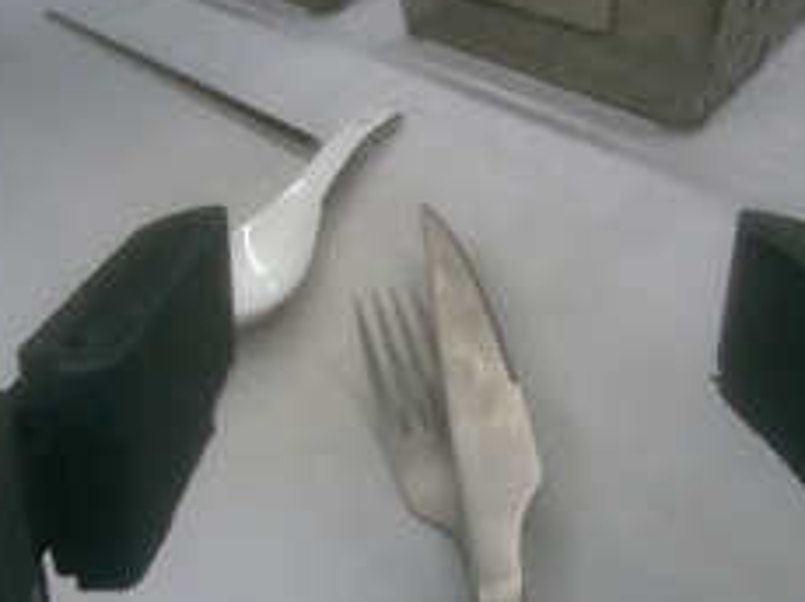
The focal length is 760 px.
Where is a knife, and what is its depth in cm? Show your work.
Position in the image: (498, 470)
Edge pixels: (448, 417), (524, 407)
Apparent size = sqrt((524 - 448)^2 + (417 - 407)^2) = 77 px
Physical size ≈ 1.9 cm
Depth = focal length * physical size / apparent size = 760 * 1.9 / 77 = 18.8 cm
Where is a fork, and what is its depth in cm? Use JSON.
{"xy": [407, 372], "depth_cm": 22.2}
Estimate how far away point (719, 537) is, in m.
0.18
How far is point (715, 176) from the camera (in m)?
0.26
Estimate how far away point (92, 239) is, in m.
0.29
